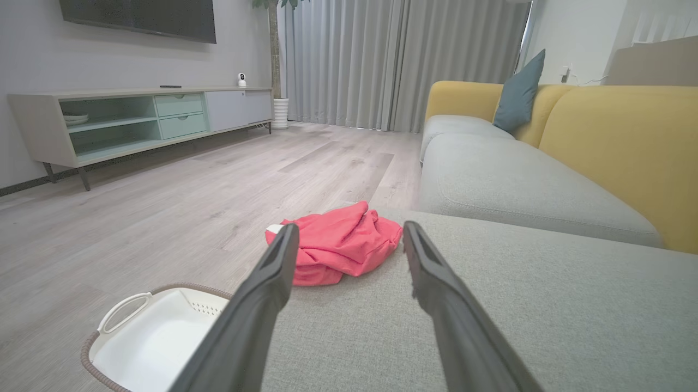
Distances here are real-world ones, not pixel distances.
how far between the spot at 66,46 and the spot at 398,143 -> 2.70 metres
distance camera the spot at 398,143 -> 2.99 metres
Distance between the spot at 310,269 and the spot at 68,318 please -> 0.83 metres
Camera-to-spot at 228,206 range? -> 1.36 metres
